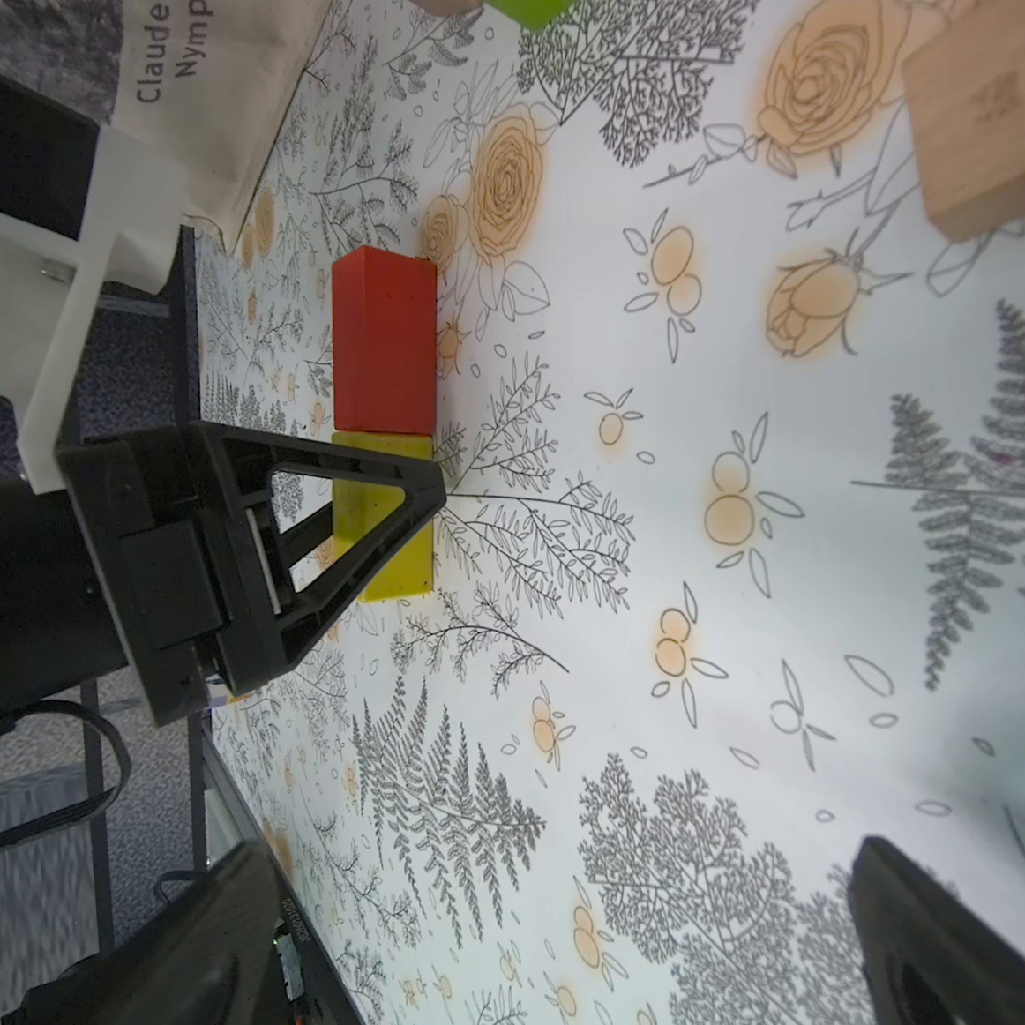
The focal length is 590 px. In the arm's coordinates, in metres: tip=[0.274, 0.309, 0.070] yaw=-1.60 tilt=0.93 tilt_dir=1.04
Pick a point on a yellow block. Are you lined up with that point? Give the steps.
Yellow block: pixel (365, 505)
Spot straight below the gripper: (757, 764)
Error right in the picture ≈ -0.131 m
Error up in the picture ≈ 0.051 m
Picture right, in the arm's axes = (cos(yaw), sin(yaw)) = (cos(-1.60), sin(-1.60)) = (-0.029, -1.000)
Picture up, in the arm's axes = (-sin(yaw), cos(yaw)) = (1.000, -0.029)
Move = error right · picture right + error up · picture up = -0.131 · (-0.029, -1.000) + 0.051 · (1.000, -0.029) = (0.055, 0.130) m
New position = tip + move = (0.274, 0.309) + (0.055, 0.130) = (0.329, 0.439) m
Length of the move = √(0.055² + 0.130²) = 0.141 m
Lined up (within 0.02 m)? 0.141 ≥ 0.02, so no
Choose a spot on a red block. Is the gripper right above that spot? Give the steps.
Red block: pixel (383, 284)
Spot straight below the gripper: (757, 764)
Error right in the picture ≈ -0.135 m
Error up in the picture ≈ 0.124 m
Picture right, in the arm's axes = (cos(yaw), sin(yaw)) = (cos(-1.60), sin(-1.60)) = (-0.029, -1.000)
Picture up, in the arm's axes = (-sin(yaw), cos(yaw)) = (1.000, -0.029)
Move = error right · picture right + error up · picture up = -0.135 · (-0.029, -1.000) + 0.124 · (1.000, -0.029) = (0.128, 0.131) m
New position = tip + move = (0.274, 0.309) + (0.128, 0.131) = (0.402, 0.440) m
Length of the move = √(0.128² + 0.131²) = 0.183 m
Lined up (within 0.02 m)? 0.183 ≥ 0.02, so no
